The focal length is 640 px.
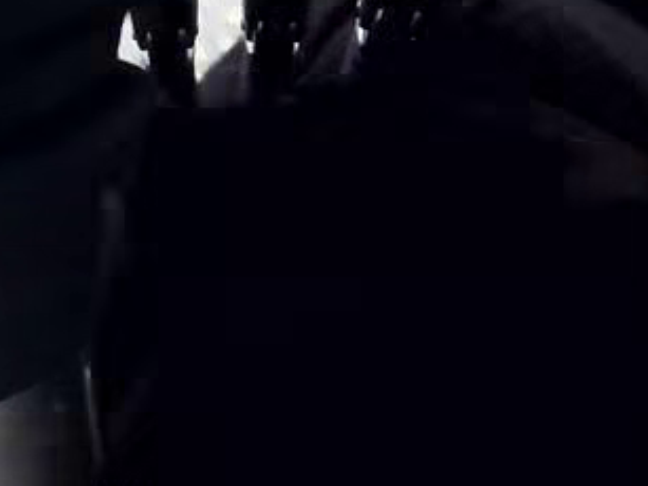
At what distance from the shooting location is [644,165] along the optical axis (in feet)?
0.470

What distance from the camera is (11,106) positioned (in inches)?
1.78

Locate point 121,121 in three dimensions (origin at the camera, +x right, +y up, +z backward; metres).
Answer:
(-0.018, 0.011, -0.054)

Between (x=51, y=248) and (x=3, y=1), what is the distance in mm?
20

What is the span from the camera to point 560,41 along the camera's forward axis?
0.145 metres

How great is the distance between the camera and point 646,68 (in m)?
0.144

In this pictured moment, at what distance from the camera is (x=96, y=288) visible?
5.8 cm

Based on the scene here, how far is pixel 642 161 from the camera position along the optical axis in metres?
0.143

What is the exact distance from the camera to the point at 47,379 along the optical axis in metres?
0.057

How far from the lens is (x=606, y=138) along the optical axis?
144mm

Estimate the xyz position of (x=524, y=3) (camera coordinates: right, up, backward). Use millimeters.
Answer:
(41, 50, -147)

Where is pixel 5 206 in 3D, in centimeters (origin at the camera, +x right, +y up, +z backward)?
(-2.5, 0.3, -4.6)

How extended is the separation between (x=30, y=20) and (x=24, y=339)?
0.027 metres

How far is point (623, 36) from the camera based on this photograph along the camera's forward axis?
0.481 feet
